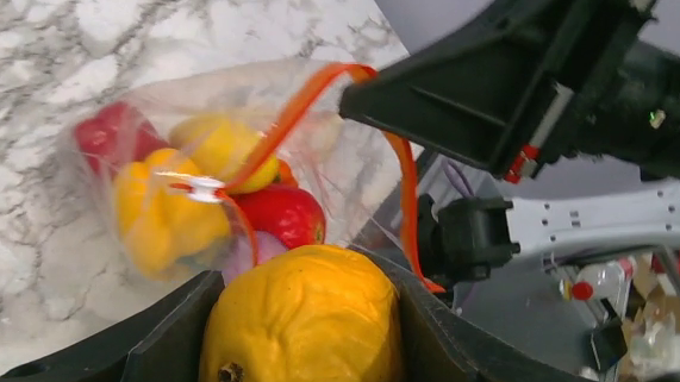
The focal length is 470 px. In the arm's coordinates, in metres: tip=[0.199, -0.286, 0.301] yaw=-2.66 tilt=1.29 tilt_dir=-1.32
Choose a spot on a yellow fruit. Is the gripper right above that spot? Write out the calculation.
Yellow fruit: pixel (304, 375)
Where the gripper would land: (307, 290)
Offset right in the picture ≈ -0.022 m
Offset up in the picture ≈ -0.028 m
Picture right, in the arm's axes = (cos(yaw), sin(yaw)) = (cos(-2.66), sin(-2.66)) = (-0.886, -0.463)
Picture up, in the arm's axes = (-sin(yaw), cos(yaw)) = (0.463, -0.886)
Move = offset right × picture right + offset up × picture up = -0.022 × (-0.886, -0.463) + (-0.028) × (0.463, -0.886) = (0.007, 0.035) m
Goal = tip + move = (0.199, -0.286) + (0.007, 0.035) = (0.206, -0.251) m
Length of the move = √(0.007² + 0.035²) = 0.036 m
Lined up (within 0.02 m)? 0.036 ≥ 0.02, so no
